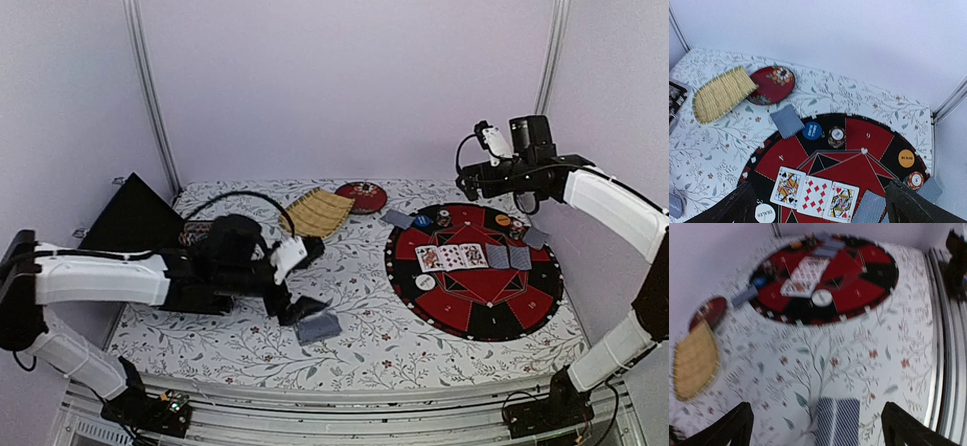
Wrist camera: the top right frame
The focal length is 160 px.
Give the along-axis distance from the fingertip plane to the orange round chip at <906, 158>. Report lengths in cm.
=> 20.1 cm
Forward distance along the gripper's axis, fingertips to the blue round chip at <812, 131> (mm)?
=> 262 mm
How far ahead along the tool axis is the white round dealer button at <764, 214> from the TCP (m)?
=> 0.092 m
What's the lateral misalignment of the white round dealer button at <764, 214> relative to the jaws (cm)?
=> left by 11.4 cm
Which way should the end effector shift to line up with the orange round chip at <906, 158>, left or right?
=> right
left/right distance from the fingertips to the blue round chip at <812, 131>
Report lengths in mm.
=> left by 16 mm
